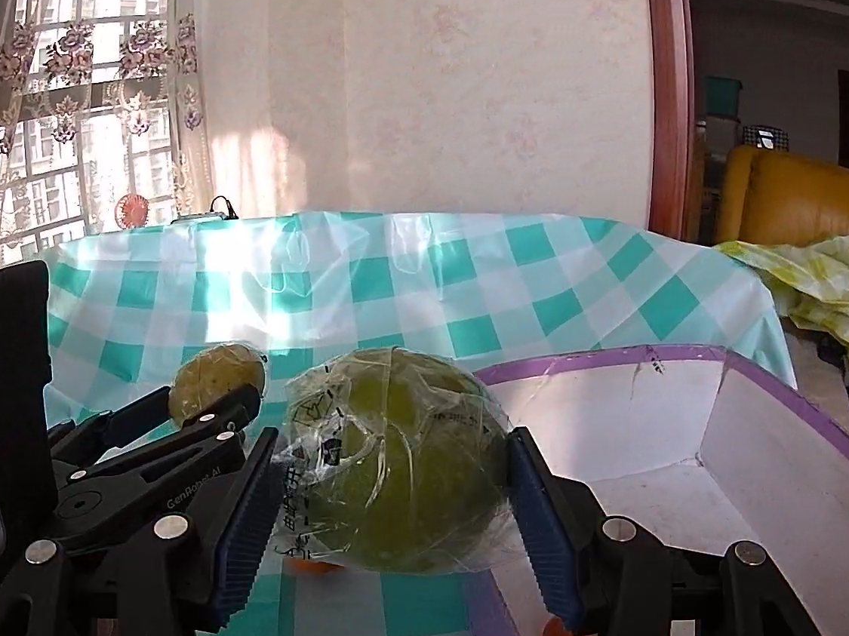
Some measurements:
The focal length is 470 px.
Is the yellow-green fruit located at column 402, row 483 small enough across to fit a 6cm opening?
Yep

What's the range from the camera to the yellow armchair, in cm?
95.4

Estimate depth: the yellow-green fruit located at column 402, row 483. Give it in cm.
9.2

